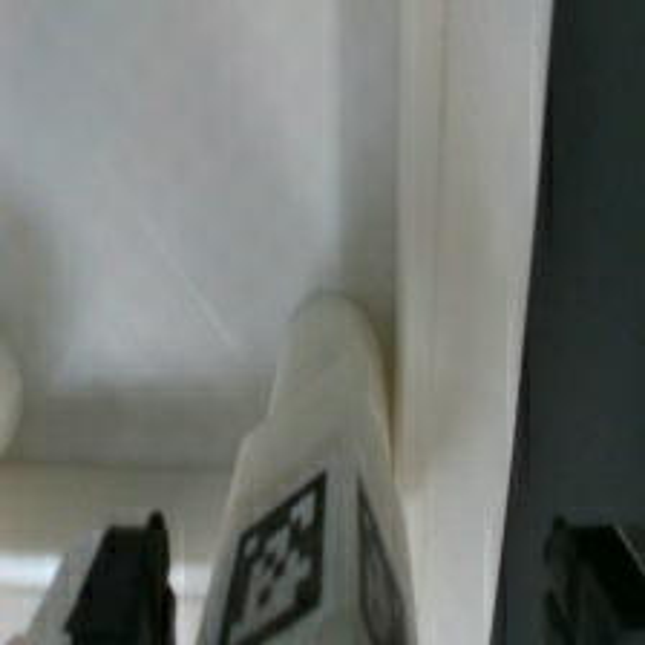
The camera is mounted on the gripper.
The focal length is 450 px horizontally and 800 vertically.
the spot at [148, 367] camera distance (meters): 0.139
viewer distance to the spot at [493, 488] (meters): 0.115
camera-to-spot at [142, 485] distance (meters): 0.141
